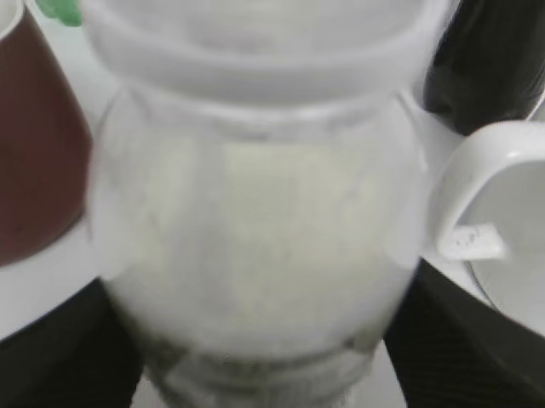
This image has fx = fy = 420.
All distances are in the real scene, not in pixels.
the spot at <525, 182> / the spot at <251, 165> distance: 4.6 inches.
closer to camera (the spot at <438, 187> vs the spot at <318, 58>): The spot at <438, 187>.
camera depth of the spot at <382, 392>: 5.4 inches.
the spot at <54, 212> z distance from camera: 6.4 inches.
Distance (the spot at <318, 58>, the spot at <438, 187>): 6.3 inches.
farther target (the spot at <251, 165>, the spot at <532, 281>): The spot at <251, 165>.
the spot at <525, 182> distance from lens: 5.4 inches.
